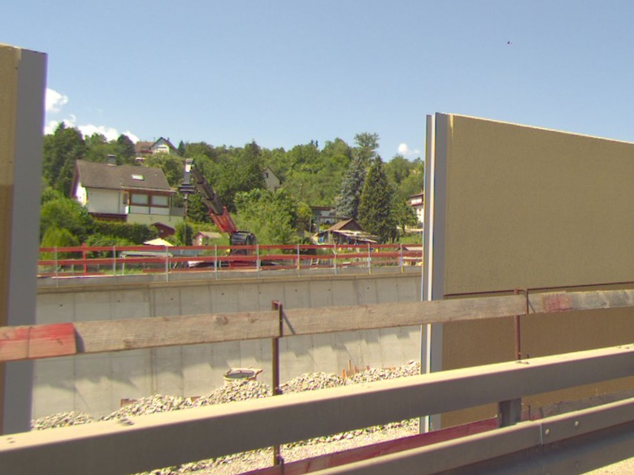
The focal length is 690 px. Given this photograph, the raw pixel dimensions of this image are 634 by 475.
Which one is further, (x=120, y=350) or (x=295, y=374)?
(x=295, y=374)

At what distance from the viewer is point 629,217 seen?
38.5 feet

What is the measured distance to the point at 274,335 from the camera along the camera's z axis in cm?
3172

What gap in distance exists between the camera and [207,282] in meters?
30.8

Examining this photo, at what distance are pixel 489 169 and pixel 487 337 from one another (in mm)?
2395

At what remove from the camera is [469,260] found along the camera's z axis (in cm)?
972

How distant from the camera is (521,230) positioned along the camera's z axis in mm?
10283

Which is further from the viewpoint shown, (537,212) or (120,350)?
(120,350)

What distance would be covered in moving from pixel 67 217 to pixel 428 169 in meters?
61.8

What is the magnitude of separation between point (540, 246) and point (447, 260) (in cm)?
195

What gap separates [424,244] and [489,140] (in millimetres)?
1881

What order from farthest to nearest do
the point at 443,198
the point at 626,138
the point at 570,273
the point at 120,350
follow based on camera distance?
the point at 120,350
the point at 626,138
the point at 570,273
the point at 443,198

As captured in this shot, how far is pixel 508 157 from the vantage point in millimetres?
10129

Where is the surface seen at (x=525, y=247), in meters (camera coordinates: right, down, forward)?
(3.23, 0.15, 10.31)

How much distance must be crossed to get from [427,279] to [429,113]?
7.42 ft

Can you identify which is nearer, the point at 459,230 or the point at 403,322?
the point at 403,322

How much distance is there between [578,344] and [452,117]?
431 cm

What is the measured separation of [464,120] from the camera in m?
9.67

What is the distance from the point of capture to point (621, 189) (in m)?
11.6

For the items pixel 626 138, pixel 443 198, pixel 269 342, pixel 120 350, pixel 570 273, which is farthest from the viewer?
pixel 269 342

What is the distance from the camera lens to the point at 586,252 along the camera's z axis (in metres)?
11.0

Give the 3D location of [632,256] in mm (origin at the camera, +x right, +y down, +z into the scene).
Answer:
(5708, 337, 11727)

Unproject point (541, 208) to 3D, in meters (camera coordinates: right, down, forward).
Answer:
(3.54, -0.44, 10.49)
